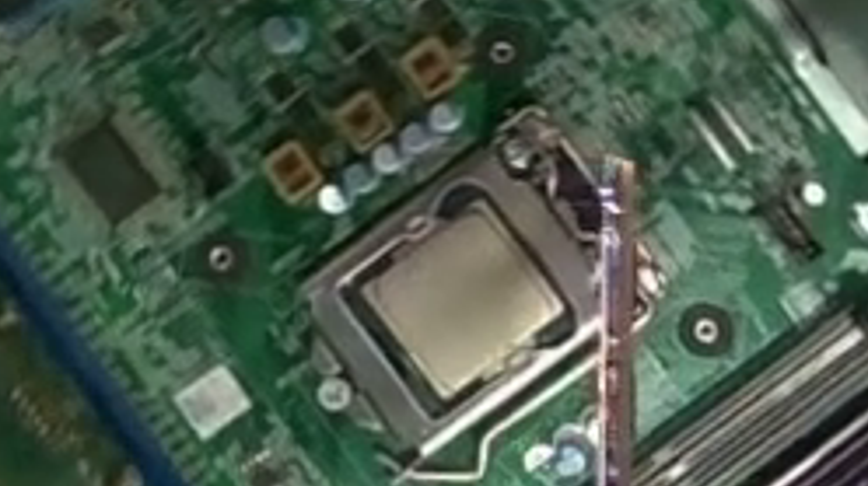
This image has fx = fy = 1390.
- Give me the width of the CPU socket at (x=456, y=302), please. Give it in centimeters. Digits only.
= 5.7
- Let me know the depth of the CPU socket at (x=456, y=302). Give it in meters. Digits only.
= 0.295
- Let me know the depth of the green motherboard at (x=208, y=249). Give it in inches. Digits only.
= 11.8
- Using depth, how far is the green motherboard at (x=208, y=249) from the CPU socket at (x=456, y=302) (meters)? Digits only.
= 0.055
